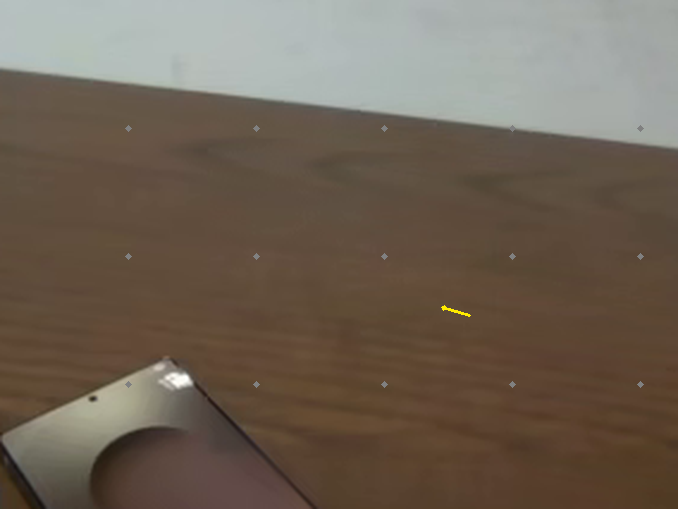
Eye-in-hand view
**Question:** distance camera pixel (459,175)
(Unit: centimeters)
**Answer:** 54.8 cm.

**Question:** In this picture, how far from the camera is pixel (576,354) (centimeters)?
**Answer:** 40.0 cm.

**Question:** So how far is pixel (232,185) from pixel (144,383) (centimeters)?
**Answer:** 19.1 cm.

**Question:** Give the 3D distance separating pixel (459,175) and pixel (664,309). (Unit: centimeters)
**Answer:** 17.0 cm.

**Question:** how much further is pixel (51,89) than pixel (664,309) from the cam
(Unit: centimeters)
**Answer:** 11.7 cm.

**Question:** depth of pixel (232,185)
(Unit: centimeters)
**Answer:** 49.1 cm.

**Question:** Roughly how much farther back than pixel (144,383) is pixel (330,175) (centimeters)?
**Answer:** 19.3 cm.

